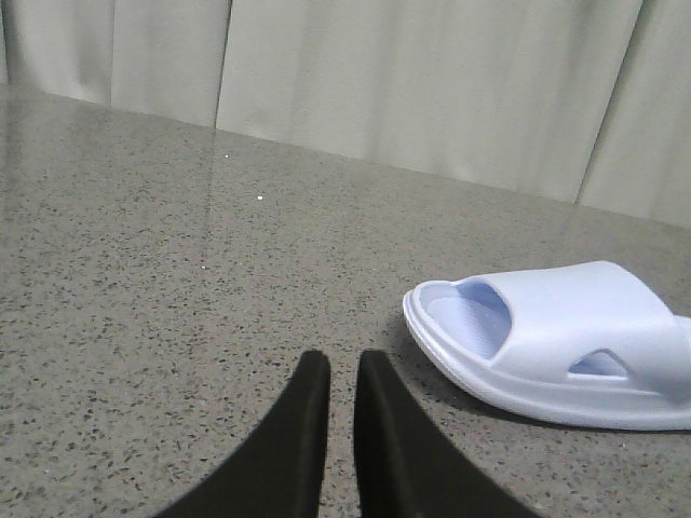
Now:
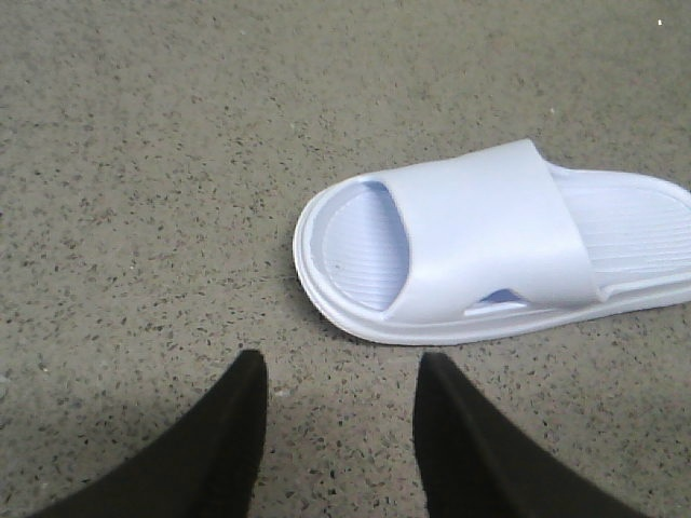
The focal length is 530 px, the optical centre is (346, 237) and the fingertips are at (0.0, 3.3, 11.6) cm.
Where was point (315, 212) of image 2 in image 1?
[421, 286]
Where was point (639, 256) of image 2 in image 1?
out of view
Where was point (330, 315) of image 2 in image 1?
[440, 356]
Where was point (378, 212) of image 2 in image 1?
[472, 307]
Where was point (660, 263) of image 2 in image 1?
out of view
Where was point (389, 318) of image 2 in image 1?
[496, 365]
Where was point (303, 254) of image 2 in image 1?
[414, 305]
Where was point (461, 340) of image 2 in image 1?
[566, 417]
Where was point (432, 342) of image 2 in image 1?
[537, 413]
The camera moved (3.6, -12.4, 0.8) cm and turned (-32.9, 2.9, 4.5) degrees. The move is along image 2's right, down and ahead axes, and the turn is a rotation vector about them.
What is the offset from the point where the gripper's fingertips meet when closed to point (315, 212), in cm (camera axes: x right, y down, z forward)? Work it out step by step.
In image 1: (421, 286)
Lens distortion: small
Without the rotation = (421, 286) rotated by (32.9, -2.9, -4.5) degrees = (392, -45)
Shift in y = -45 - 212 = -257 px
Pixels from centre = -45 - 237 = -282 px
Depth = (focal length * move down - pixels from centre * move ahead) / shift = (530 * (-12.4) - (-282) * 0.8) / (-257) = (-6572 - (-225.6)) / (-257) = -6346.4 / (-257) = 24.7 cm
Right of the camera = (x - centre x) * depth / focal length = (315 - 346) * 24.7 / 530 = -1.4 cm
Down from the camera = (y - centre y) * depth / focal length = (212 - 237) * 24.7 / 530 = -1.2 cm
From the fingertips = (right, down, depth) - fingertips = (-1.4, -1.2, 24.7) - (0.0, 3.3, 11.6) = (-1.4, -4.5, 13.1) cm
Would the fingertips close on that exact spot? no
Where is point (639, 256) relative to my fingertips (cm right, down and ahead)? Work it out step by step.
In image 1: out of view, so can't triangulate
Depth ~ 25.7 cm
Right of the camera ~ 14.0 cm
Down from the camera ~ 0.9 cm
From the fingertips = (right, down, depth) - fingertips = (14.0, 0.9, 25.7) - (0.0, 3.3, 11.6) = (14.0, -2.4, 14.1) cm
Would the fingertips close on that exact spot? no
